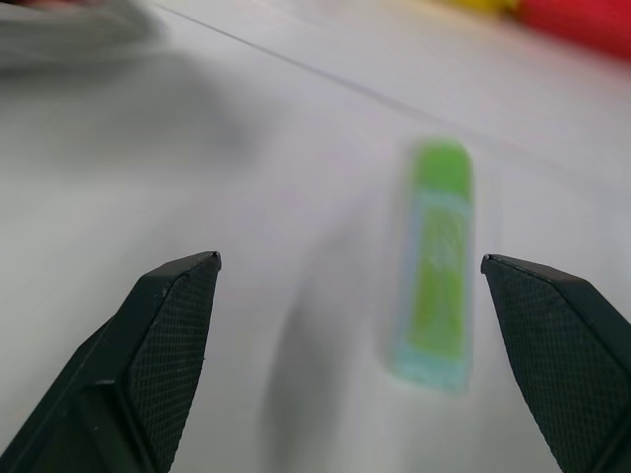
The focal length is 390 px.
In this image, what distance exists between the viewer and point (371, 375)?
13.3cm

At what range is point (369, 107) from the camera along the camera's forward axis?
0.786 ft

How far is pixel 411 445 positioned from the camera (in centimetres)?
11.9

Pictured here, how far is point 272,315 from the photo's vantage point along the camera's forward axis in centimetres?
14.2

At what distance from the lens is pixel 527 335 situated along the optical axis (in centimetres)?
8.0

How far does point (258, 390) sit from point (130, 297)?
0.07m

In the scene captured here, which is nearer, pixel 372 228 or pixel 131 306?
pixel 131 306

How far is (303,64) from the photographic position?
0.863 feet

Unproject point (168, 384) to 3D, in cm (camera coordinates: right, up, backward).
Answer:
(-2.5, -2.6, -6.7)

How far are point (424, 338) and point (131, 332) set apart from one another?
0.11 meters

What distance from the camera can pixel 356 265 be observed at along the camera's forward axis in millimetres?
161

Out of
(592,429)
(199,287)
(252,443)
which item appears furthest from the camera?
(252,443)

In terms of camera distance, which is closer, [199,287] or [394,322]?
[199,287]

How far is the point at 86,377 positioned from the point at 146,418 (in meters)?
0.01

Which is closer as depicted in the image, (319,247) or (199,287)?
(199,287)

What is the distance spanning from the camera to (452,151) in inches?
8.53

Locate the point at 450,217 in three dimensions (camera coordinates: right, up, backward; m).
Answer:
(0.064, 0.009, -0.179)

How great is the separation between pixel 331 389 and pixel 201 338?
6.1cm

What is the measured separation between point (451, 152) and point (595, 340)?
169 millimetres

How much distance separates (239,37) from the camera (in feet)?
0.90

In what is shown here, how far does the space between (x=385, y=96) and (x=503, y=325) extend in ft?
0.64

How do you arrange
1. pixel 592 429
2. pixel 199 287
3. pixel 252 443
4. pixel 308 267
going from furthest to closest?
pixel 308 267 → pixel 252 443 → pixel 199 287 → pixel 592 429

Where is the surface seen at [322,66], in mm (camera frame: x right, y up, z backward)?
(8, 116, -265)
